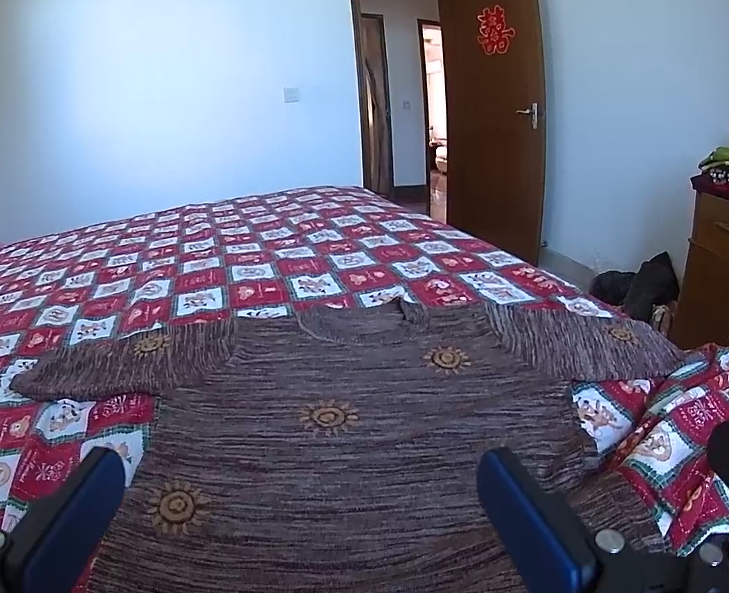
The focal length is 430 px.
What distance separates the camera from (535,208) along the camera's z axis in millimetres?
2444

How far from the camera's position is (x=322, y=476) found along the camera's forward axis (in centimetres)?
32.7

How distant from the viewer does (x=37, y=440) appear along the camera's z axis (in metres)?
0.33

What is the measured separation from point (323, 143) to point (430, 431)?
2.43 m

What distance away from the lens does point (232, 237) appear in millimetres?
1024

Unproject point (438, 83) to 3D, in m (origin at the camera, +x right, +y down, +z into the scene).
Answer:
(0.898, -2.376, 4.299)

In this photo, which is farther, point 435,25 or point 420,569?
point 435,25

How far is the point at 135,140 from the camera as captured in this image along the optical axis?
6.734ft

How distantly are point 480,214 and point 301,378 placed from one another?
2.74m

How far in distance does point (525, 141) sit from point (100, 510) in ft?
8.96

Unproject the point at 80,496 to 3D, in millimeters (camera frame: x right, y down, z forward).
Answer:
(-62, 44, 71)

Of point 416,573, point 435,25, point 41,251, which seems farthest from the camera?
point 435,25

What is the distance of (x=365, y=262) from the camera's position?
31.90 inches

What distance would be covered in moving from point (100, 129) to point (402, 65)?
10.737ft

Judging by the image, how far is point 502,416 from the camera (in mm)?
393

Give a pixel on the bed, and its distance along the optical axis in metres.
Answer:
(207, 258), 0.855 metres

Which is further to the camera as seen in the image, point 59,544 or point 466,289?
point 466,289

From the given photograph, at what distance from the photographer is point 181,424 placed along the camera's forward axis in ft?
1.22
